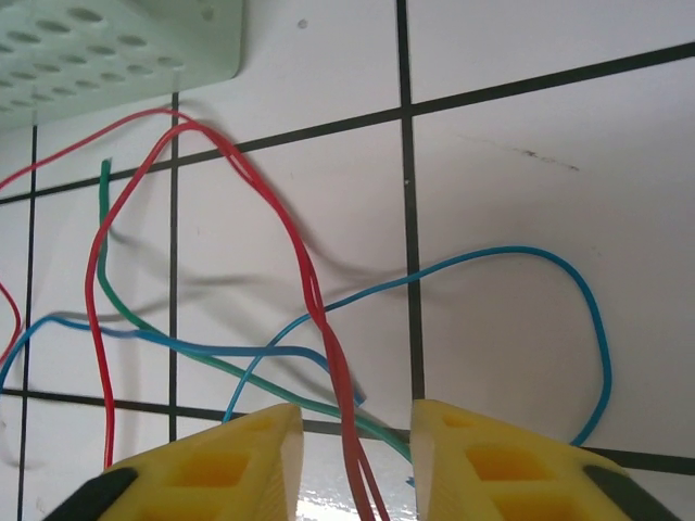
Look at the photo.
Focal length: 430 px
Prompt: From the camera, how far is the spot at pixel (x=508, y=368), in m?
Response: About 0.118 m.

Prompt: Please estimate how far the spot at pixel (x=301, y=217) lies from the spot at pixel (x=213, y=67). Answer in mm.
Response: About 64 mm, straight-line.

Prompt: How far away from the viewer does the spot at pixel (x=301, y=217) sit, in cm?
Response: Roughly 14.9 cm.

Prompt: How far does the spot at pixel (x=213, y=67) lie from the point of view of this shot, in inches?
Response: Close to 6.1 in.

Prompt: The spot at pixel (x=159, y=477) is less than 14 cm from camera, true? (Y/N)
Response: Y.

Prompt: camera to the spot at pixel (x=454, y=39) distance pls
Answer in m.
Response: It's roughly 0.130 m from the lens.

